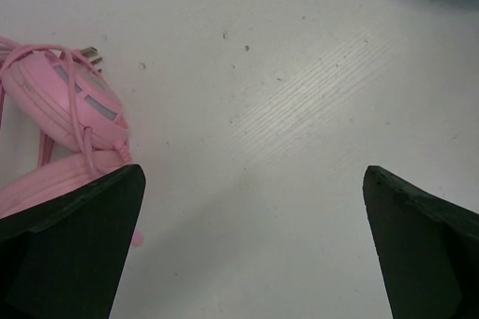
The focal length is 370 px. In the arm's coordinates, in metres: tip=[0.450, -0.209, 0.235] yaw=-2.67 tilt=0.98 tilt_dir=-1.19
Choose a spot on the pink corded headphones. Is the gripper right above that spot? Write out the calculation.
Pink corded headphones: pixel (62, 95)
Spot straight below the gripper: (233, 169)
Offset right in the picture ~ -0.127 m
Offset up in the picture ~ 0.055 m
Picture right, in the arm's axes = (cos(yaw), sin(yaw)) = (cos(-2.67), sin(-2.67)) = (-0.891, -0.454)
Picture up, in the arm's axes = (-sin(yaw), cos(yaw)) = (0.454, -0.891)
Move = offset right * picture right + offset up * picture up = -0.127 * (-0.891, -0.454) + 0.055 * (0.454, -0.891) = (0.138, 0.009) m
Goal = tip + move = (0.450, -0.209) + (0.138, 0.009) = (0.588, -0.200) m
Distance to move = sqrt(0.138**2 + 0.009**2) = 0.138 m
Lined up (within 0.02 m)? 0.138 >= 0.02, so no
